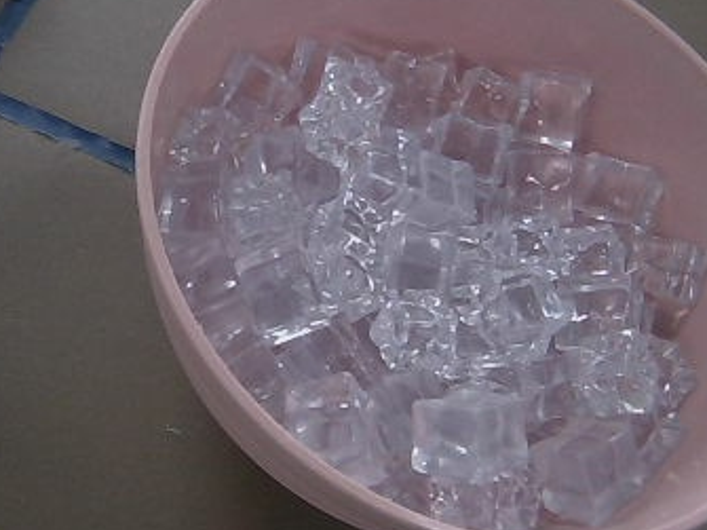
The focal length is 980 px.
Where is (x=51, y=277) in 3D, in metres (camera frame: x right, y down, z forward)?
(-0.103, 0.004, 0.326)

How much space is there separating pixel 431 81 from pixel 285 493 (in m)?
0.146

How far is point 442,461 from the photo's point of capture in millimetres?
270

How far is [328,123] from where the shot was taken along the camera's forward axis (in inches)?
12.10

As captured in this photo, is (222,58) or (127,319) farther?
(127,319)

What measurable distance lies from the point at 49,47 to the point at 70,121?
3.5cm

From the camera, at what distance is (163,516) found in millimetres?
302

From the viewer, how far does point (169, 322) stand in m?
0.244

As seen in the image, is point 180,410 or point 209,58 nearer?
point 209,58

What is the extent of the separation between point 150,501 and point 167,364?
0.047m

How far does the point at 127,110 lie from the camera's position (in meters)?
0.368

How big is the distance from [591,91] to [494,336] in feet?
0.352

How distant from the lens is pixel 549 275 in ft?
1.036

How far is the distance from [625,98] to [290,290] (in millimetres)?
147

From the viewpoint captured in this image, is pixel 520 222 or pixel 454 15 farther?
pixel 454 15

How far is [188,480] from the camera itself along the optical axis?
1.018ft

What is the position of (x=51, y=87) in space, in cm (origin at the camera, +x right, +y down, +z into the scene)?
(-11.4, -6.7, 36.1)

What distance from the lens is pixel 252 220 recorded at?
284 mm

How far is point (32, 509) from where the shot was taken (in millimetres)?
290

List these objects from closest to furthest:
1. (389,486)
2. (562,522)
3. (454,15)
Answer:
(389,486), (562,522), (454,15)

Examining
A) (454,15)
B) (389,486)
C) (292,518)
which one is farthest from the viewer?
(454,15)

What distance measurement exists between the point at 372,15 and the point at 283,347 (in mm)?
126

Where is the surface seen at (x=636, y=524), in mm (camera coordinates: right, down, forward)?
(73, 68, 266)
